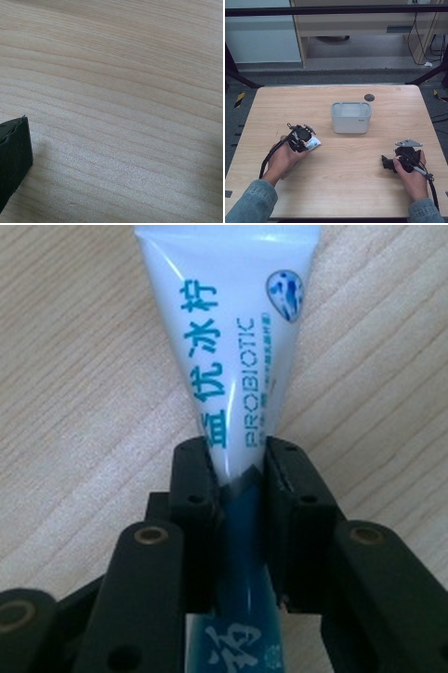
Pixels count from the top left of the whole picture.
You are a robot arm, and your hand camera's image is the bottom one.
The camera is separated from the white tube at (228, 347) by nine centimetres.
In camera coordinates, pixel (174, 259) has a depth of nine centimetres.
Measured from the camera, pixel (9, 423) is twelve centimetres away.
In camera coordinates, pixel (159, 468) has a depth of twelve centimetres.
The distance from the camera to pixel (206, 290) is nine centimetres.
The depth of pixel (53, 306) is twelve centimetres.
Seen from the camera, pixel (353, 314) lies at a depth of twelve centimetres.
